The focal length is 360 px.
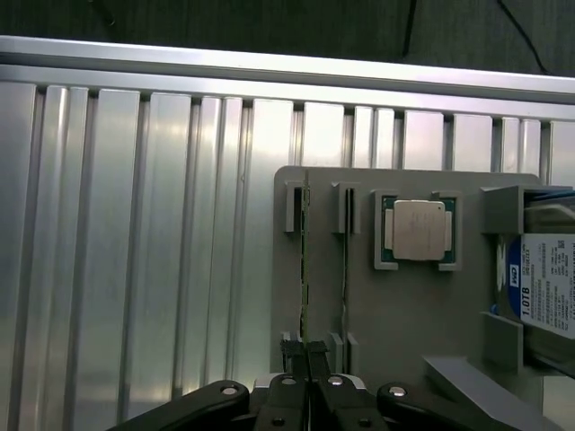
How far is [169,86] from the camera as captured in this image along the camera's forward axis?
10.73 inches

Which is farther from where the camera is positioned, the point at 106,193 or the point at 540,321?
the point at 106,193

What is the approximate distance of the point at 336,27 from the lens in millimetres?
1157

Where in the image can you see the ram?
(305, 260)

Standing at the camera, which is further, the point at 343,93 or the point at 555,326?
the point at 343,93

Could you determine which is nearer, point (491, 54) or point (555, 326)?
point (555, 326)

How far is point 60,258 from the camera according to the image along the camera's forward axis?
0.870 feet

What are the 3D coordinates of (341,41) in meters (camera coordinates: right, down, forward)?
(0.181, -0.586, 1.156)

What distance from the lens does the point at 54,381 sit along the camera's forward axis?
0.262 metres

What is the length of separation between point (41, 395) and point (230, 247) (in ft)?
0.585

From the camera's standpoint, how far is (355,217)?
0.244 metres

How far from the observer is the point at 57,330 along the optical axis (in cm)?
26.3

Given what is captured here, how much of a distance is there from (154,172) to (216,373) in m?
0.160

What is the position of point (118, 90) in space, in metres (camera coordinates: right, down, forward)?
(-0.131, -0.101, 0.272)

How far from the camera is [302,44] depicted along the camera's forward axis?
3.767ft

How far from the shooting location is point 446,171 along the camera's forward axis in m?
0.272

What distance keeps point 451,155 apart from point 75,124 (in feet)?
0.970

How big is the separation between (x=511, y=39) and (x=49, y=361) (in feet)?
4.966
